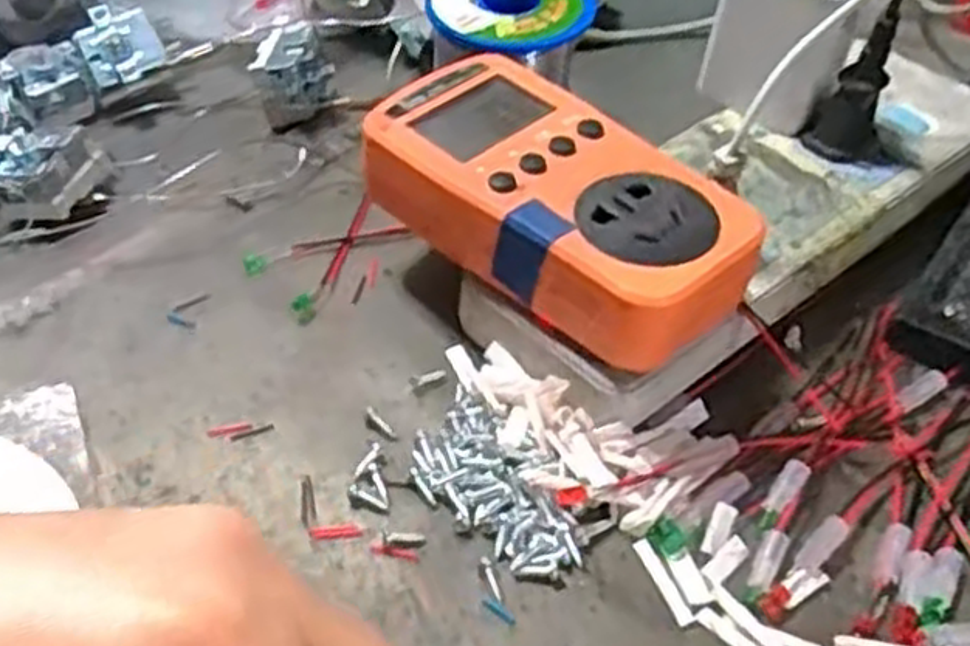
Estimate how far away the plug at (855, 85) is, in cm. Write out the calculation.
Edges: (888, 24), (814, 154)
Physical size ≈ 5.3 cm
Size in pixels = √((888 - 814)² + (154 - 24)²) = 150 px
Focal length ≈ 1030 px
Distance = focal length · physical size / size in pixels = 1030 · 5.3 / 150 = 36.4 cm
